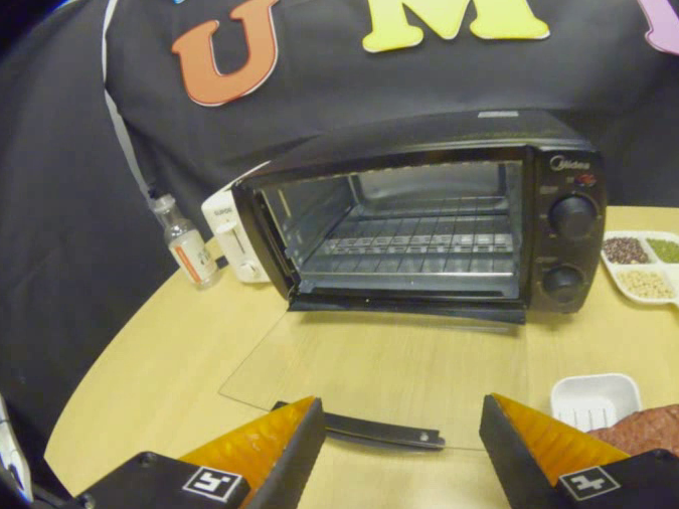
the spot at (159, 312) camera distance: 23 inches.
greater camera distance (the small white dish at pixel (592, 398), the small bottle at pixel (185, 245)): The small bottle.
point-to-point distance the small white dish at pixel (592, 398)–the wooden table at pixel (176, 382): 19 inches.
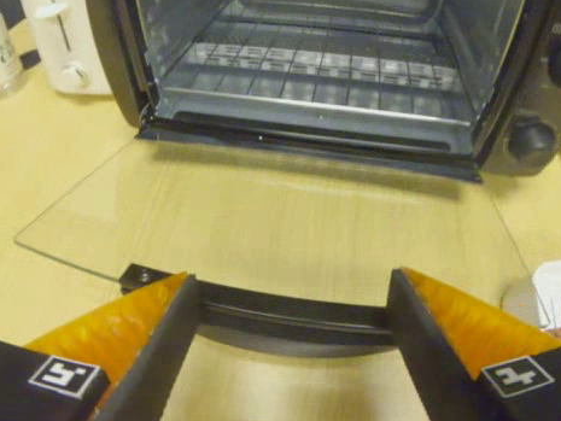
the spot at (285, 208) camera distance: 12 inches.
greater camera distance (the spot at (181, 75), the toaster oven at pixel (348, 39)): The toaster oven at pixel (348, 39).
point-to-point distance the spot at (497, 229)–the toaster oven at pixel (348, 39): 11 inches.
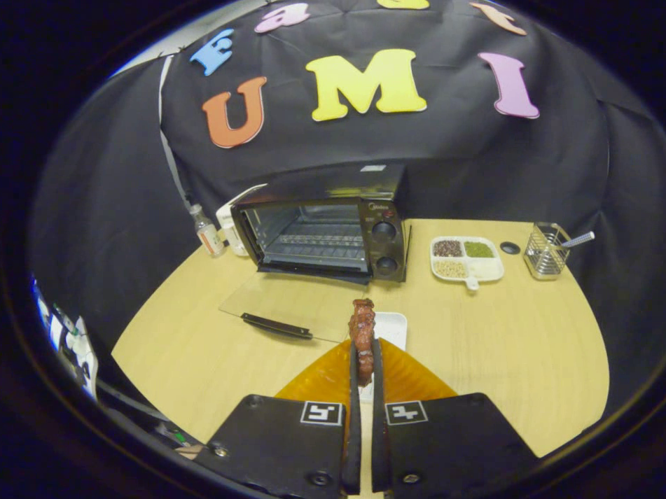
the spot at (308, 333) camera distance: 13 inches.
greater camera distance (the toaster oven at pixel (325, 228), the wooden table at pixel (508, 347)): The toaster oven.
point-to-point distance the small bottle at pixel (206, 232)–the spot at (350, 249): 19 inches.
